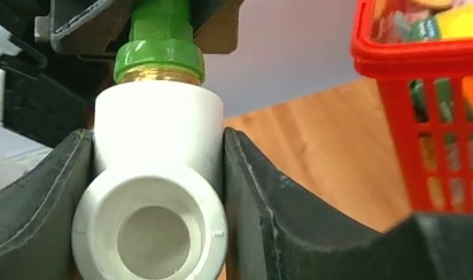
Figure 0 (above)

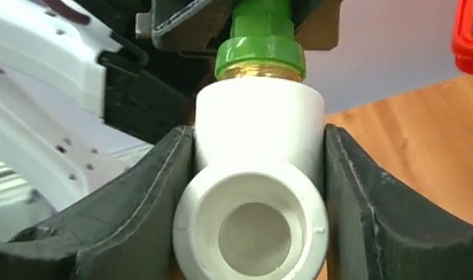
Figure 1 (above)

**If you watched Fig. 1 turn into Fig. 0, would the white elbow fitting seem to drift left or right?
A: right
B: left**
B

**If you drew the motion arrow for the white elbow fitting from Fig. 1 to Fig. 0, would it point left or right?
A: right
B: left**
B

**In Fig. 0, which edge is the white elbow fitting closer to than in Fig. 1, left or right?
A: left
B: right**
A

